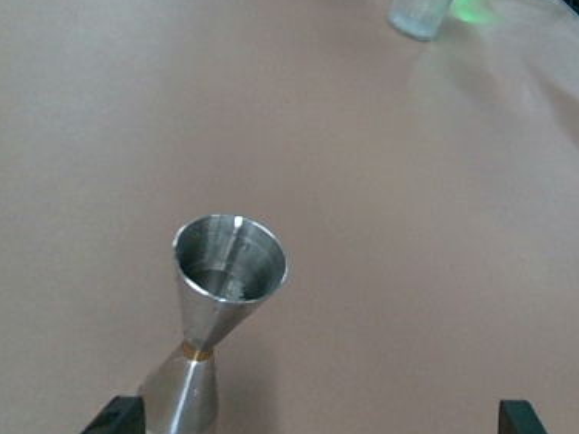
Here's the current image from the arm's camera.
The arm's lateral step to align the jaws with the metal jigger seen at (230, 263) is 5 centimetres to the left.
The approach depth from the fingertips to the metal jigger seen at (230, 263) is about 11 centimetres.
